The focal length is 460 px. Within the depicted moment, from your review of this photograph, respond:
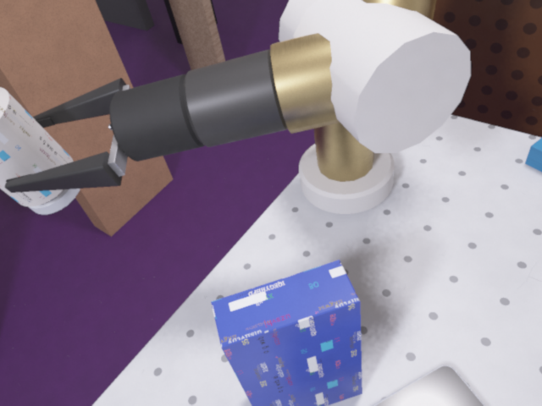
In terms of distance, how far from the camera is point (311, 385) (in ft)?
1.238

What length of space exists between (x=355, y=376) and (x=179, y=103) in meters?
0.266

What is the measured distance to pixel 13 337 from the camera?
1.629 m

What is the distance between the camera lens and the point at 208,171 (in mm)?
2069

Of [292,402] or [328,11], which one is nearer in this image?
[328,11]

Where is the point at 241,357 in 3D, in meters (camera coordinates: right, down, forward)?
(-0.020, 0.105, 0.312)

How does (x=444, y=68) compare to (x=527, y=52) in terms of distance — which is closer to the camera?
(x=444, y=68)

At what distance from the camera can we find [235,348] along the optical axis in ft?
0.985

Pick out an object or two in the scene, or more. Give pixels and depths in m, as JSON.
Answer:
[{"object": "jar", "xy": [4, 144], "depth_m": 0.357}, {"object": "box", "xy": [295, 338], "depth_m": 0.314}]

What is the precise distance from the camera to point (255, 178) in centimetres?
199.2

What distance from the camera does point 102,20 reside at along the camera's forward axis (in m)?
1.509

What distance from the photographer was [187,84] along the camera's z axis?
341mm

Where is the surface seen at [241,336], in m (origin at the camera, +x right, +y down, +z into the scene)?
(-0.019, 0.087, 0.298)

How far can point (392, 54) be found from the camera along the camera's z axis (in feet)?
0.918

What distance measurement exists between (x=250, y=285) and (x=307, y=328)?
0.217m

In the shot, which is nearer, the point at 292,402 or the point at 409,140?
the point at 409,140

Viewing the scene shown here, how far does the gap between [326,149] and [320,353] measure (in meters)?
0.257

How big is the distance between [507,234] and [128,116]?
16.43 inches
